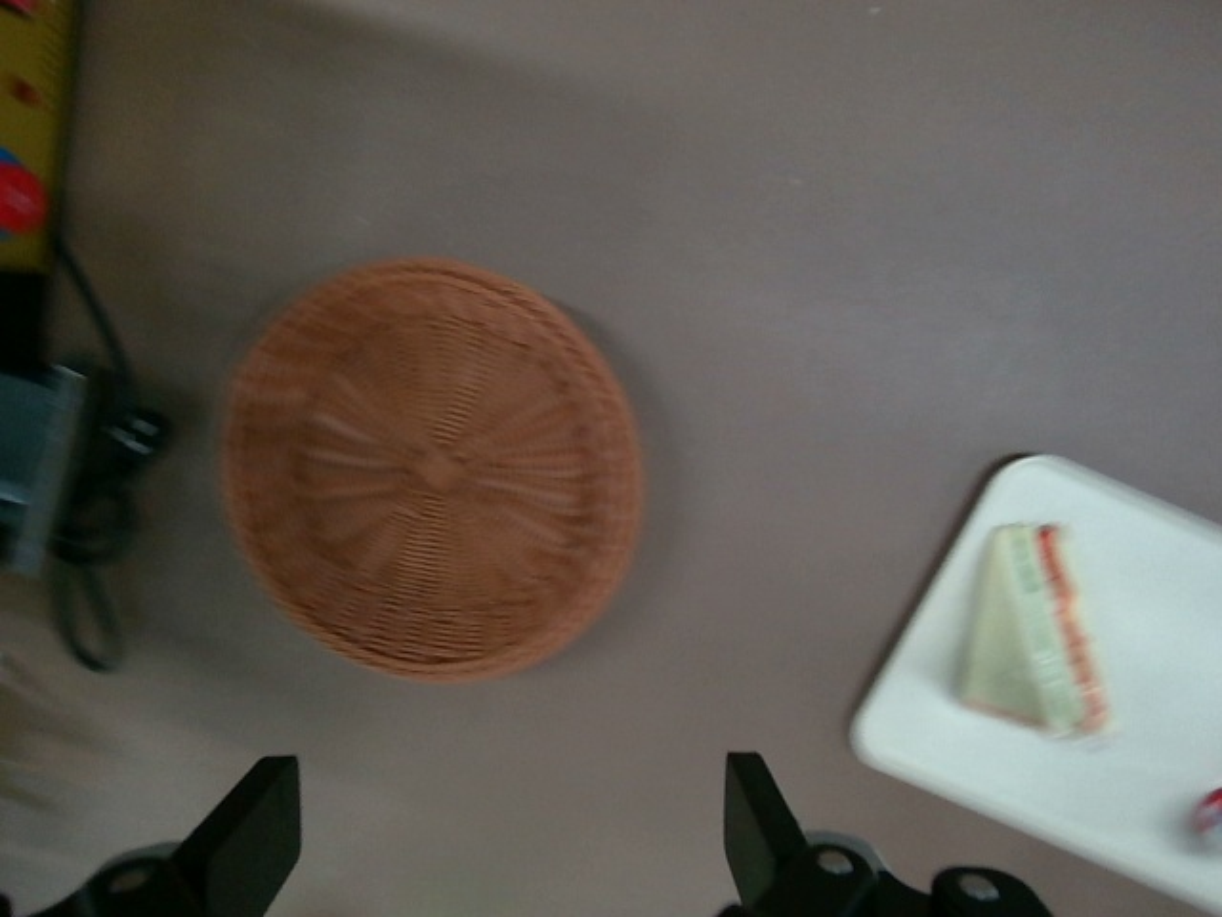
Would cropping away the right half of this picture keep the large beige plastic tray near column 1114, row 797 in view?
=> no
Suppose the large beige plastic tray near column 1114, row 797 gets bumped leftward in the photo. Does that move it toward the centre?
=> yes
